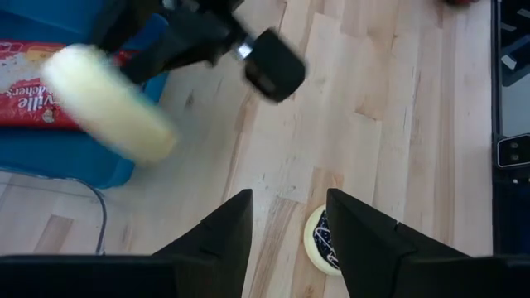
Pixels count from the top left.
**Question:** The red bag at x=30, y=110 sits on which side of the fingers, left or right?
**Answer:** From the hand's current position, the red bag at x=30, y=110 is to the left.

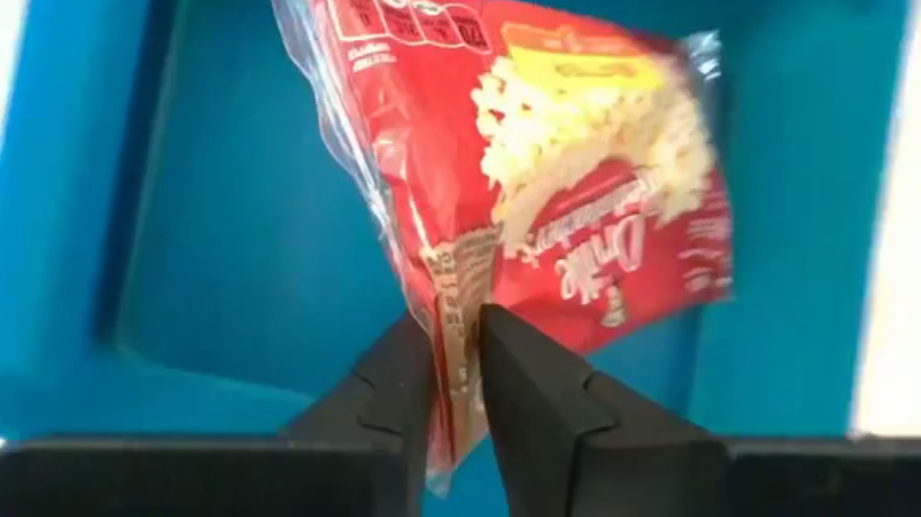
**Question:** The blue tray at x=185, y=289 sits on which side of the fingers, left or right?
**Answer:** From the hand's current position, the blue tray at x=185, y=289 is to the left.

